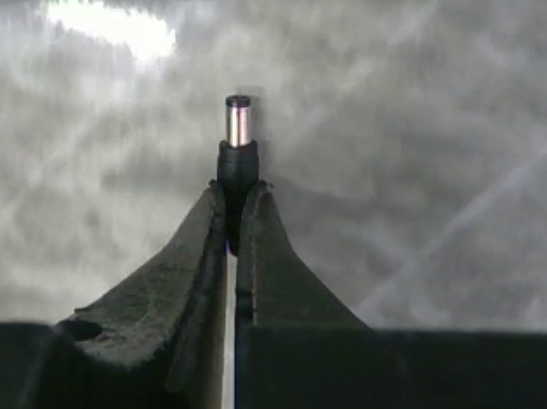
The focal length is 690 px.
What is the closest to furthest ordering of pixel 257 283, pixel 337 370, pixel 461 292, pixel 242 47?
pixel 337 370 → pixel 257 283 → pixel 242 47 → pixel 461 292

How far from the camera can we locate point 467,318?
163 mm

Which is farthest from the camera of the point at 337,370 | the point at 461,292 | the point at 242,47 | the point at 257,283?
the point at 461,292

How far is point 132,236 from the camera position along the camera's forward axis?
0.526 ft

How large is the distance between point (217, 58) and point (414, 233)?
0.190ft

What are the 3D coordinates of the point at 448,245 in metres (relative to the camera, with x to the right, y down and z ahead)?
(0.039, 0.009, 0.154)

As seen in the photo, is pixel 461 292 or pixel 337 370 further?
pixel 461 292

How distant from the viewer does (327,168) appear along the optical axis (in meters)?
0.148

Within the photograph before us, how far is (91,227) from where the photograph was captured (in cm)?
16.0

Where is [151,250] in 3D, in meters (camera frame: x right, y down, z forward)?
(-0.028, 0.010, 0.162)

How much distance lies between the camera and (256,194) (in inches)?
5.47

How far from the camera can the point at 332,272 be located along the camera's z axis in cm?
16.0

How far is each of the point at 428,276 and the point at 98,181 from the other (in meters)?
0.078

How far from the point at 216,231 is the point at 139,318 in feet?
0.129

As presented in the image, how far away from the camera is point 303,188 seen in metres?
0.151

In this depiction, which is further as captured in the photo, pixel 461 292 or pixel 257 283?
pixel 461 292

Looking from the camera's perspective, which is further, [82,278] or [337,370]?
[82,278]

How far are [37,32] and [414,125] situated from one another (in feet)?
0.267

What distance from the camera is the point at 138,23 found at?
137mm

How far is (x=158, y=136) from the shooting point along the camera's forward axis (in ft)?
0.485

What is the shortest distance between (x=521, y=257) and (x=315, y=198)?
4.8cm

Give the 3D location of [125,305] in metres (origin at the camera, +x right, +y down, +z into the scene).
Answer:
(-0.018, 0.012, 0.087)

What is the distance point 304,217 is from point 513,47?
2.24 inches
